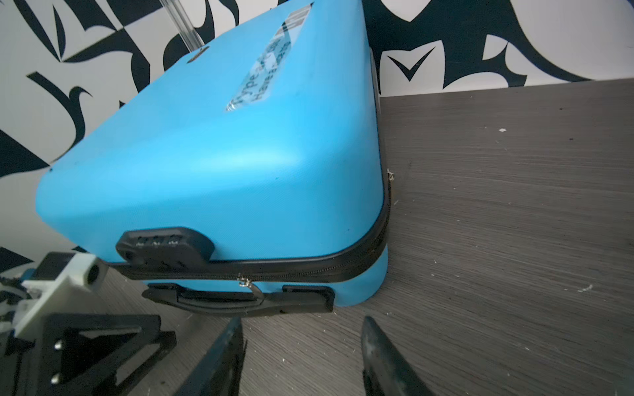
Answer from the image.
Along the optical axis, the spot at pixel (77, 233) is offset behind the luggage at (212, 164) by 53 mm.
The spot at pixel (100, 75) lies at roughly 526 mm from the camera.
In the depth comparison of the spot at pixel (543, 62) and the spot at pixel (114, 96), the closer one is the spot at pixel (543, 62).
The distance between the lens and the spot at pixel (460, 338) is 190 mm.
